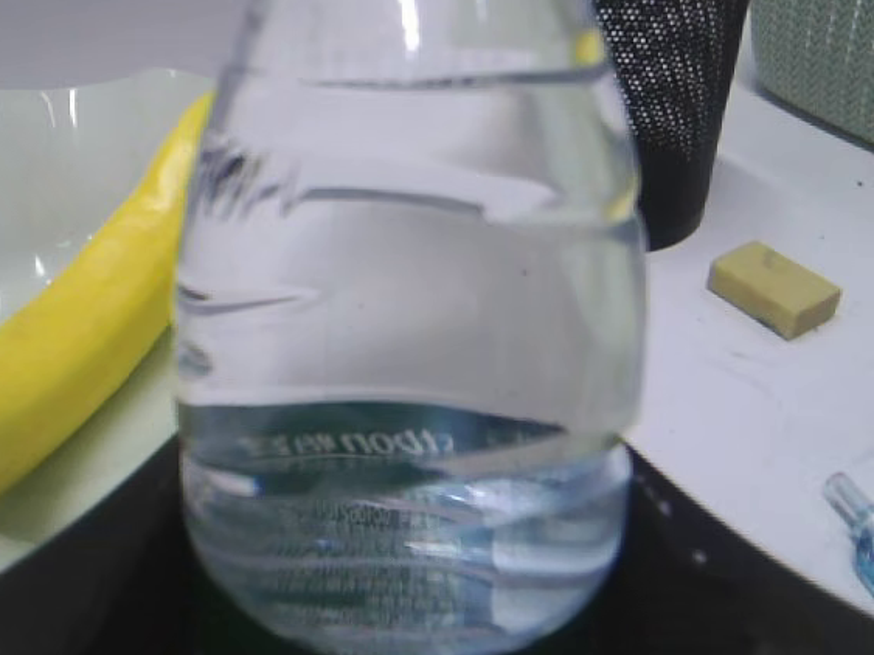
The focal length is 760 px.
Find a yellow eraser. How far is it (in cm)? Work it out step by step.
Pixel: (769, 286)
Edges: (754, 319), (791, 261)
Size in the image = √((791 - 754)² + (319 - 261)²) = 69 px
Physical size ≈ 2.2 cm
Distance from the camera = focal length · physical size / size in the image = 760 · 2.2 / 69 = 24.2 cm
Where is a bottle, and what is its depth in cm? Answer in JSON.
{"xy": [845, 495], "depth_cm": 18.4}
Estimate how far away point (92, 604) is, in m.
0.071
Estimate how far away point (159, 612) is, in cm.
8.9
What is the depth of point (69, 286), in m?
0.209
